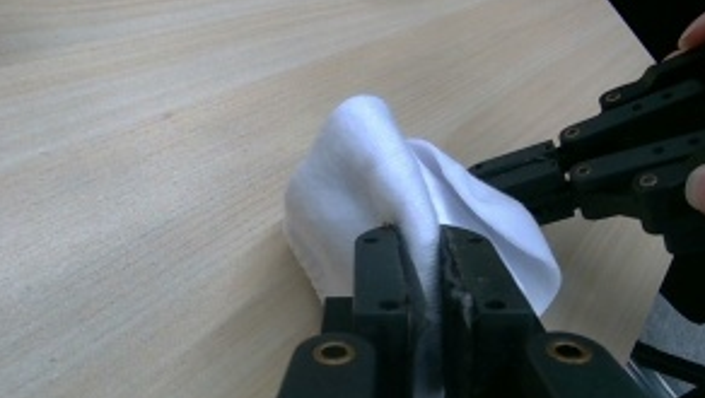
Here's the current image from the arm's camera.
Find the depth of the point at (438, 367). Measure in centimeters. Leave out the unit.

8.9

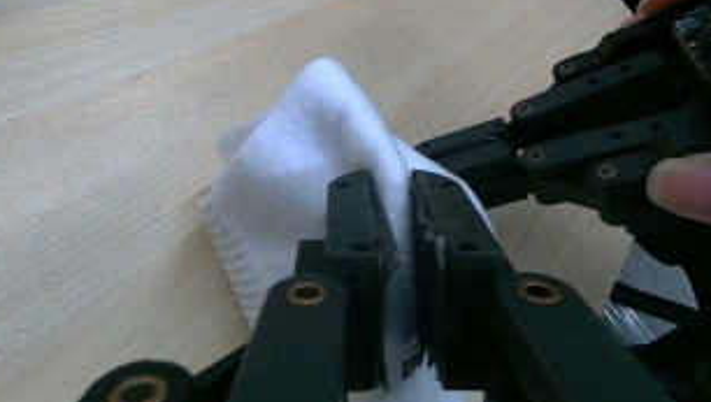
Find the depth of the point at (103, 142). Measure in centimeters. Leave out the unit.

14.5

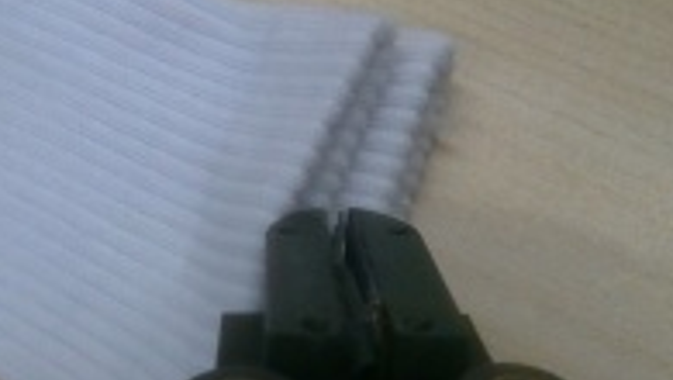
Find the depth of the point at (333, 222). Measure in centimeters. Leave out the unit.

9.6

